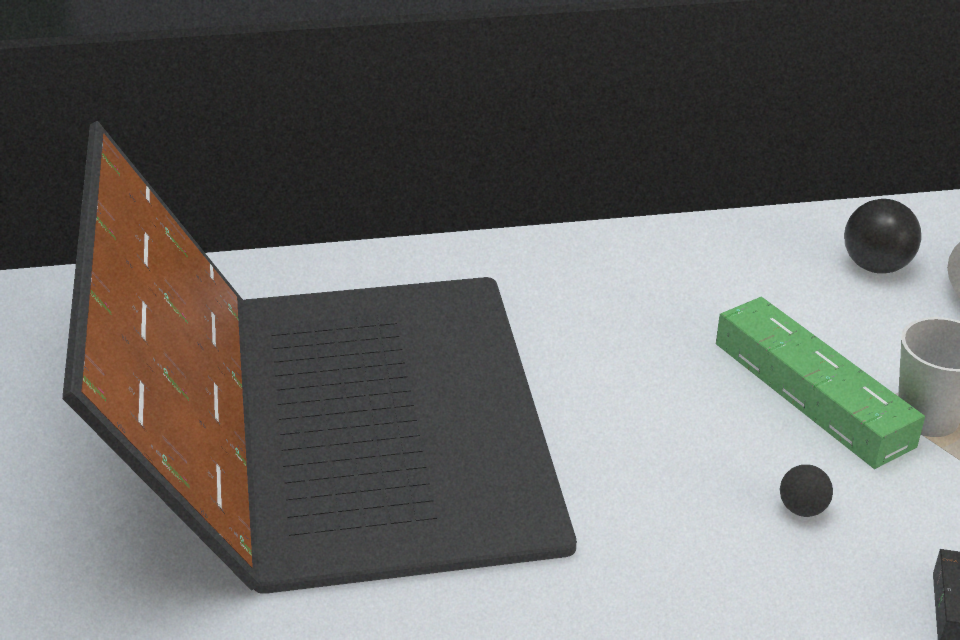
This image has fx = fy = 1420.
<question>Estimate the distance from the camera to the spot at pixel x=260, y=244.</question>
<answer>The spot at pixel x=260, y=244 sits 1629 mm from the camera.</answer>
<question>How far does the camera sit from the laptop at x=305, y=406?</question>
<answer>The photo places the laptop at x=305, y=406 at a depth of 1171 mm.</answer>
<question>Estimate depth: the spot at pixel x=482, y=428.</question>
<answer>The distance from the camera to the spot at pixel x=482, y=428 is 1152 mm.</answer>
<question>the spot at pixel x=419, y=638 further from lens than the box at x=820, y=382
Write 1 for yes and 0 for no.</question>
<answer>0</answer>
